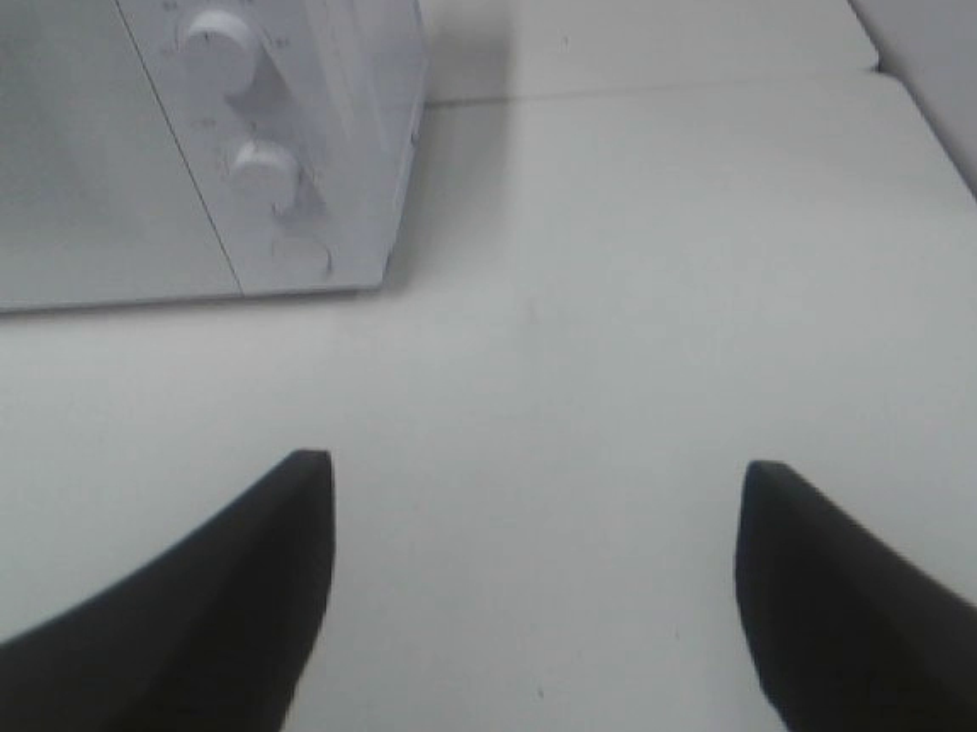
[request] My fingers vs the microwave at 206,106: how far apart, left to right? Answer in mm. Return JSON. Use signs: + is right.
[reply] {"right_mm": -175}
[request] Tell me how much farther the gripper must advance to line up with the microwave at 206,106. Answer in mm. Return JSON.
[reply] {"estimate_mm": 370}
